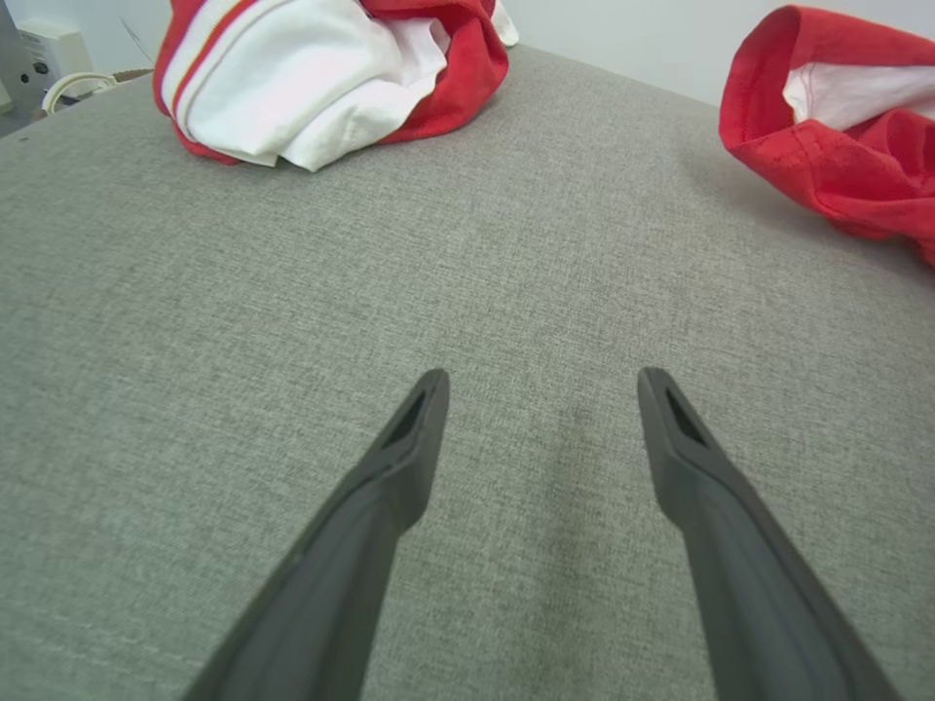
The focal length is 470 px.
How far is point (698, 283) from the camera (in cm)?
18.6
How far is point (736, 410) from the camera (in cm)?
15.6
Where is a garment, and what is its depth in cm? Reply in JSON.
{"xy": [297, 79], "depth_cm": 17.5}
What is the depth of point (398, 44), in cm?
20.7
